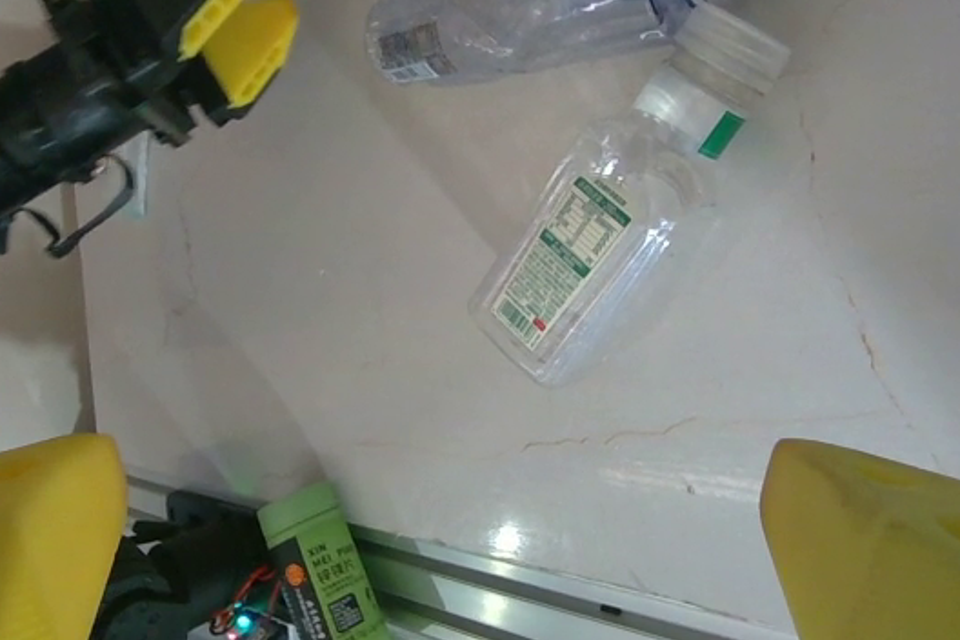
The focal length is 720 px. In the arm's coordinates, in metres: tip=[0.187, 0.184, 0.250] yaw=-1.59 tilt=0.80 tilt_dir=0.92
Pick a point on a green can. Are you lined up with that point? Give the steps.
Green can: at (326, 591)
Where the gripper would land, going straight down: (835, 292)
Gap right in the image ≈ -0.256 m
Gap up in the image ≈ -0.196 m
Image right, in the arm's axes = (cos(yaw), sin(yaw)) = (cos(-1.59), sin(-1.59)) = (-0.019, -1.000)
Image up, in the arm's axes = (-sin(yaw), cos(yaw)) = (1.000, -0.019)
Move = gap right × image right + gap up × image up = -0.256 × (-0.019, -1.000) + (-0.196) × (1.000, -0.019) = (-0.191, 0.260) m
New position = tip + move = (0.187, 0.184) + (-0.191, 0.260) = (-0.004, 0.444) m
Length of the move = √((-0.191)² + 0.260²) = 0.323 m
Lined up (within 0.02 m)? 0.323 ≥ 0.02, so no
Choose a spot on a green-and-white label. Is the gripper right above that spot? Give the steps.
Green-and-white label: at (590, 219)
Where the gripper would land, going straight down: (835, 292)
Gap right in the image ≈ -0.075 m
Gap up in the image ≈ 0.029 m
Image right, in the arm's axes = (cos(yaw), sin(yaw)) = (cos(-1.59), sin(-1.59)) = (-0.019, -1.000)
Image up, in the arm's axes = (-sin(yaw), cos(yaw)) = (1.000, -0.019)
Move = gap right × image right + gap up × image up = -0.075 × (-0.019, -1.000) + 0.029 × (1.000, -0.019) = (0.030, 0.074) m
New position = tip + move = (0.187, 0.184) + (0.030, 0.074) = (0.217, 0.258) m
Length of the move = √(0.030² + 0.074²) = 0.080 m
Lined up (within 0.02 m)? 0.080 ≥ 0.02, so no
